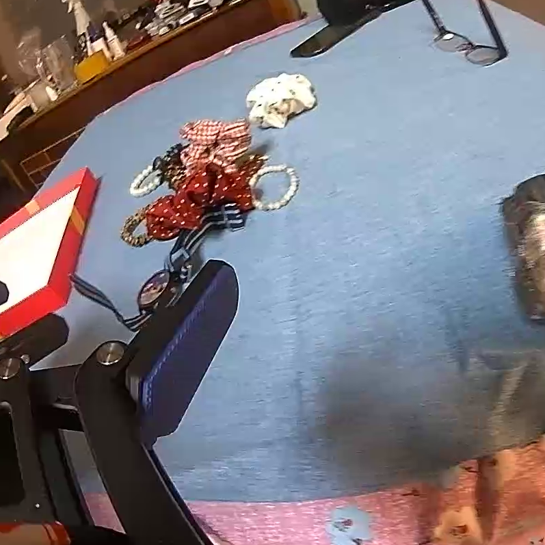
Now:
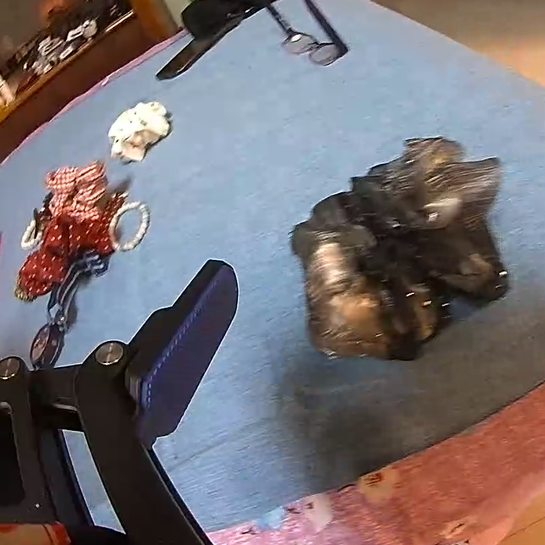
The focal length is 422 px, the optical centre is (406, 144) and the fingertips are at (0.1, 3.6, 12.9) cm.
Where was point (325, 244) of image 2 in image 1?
[541, 214]
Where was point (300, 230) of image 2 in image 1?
[513, 202]
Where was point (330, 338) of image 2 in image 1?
out of view
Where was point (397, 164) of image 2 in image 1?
out of view
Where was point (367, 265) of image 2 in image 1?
out of view
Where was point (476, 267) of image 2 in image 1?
out of view
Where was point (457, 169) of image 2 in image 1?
out of view
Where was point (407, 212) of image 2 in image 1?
out of view
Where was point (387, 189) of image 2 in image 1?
out of view
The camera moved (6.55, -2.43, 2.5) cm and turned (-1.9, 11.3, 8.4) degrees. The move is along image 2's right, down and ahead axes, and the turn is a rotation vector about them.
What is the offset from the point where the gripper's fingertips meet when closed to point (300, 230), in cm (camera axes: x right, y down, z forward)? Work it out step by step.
Match in image 1: (513, 202)
Lens distortion: small
With the camera's turn undone = (513, 202) rotated by (1.9, -11.3, -8.4) degrees = (434, 177)
Parallax in x = 434 - 300 = 134 px
Pixels from centre = 434 - 406 = 28 px
Depth = (focal length · move right - pixels from centre · move ahead) / parallax = (422 · 6.55 - 28 · 2.5) / 134 = (2764.1 - 70) / 134 = 2694.1 / 134 = 20.1 cm
Right of the camera ≈ -5.2 cm
Down from the camera ≈ 4.3 cm
Offset = (right, down, depth) - fingertips = (-5.2, 4.3, 20.1) - (0.1, 3.6, 12.9) = (-5.3, 0.7, 7.2) cm
Between the fingers? no
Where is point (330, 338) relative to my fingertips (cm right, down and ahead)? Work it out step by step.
Match in image 1: out of view, so can't triangulate
Estimated depth ≈ 14.8 cm
Right of the camera ≈ -2.9 cm
Down from the camera ≈ 7.5 cm
Offset = (right, down, depth) - fingertips = (-2.9, 7.5, 14.8) - (0.1, 3.6, 12.9) = (-3.0, 3.9, 1.9) cm
Between the fingers? no
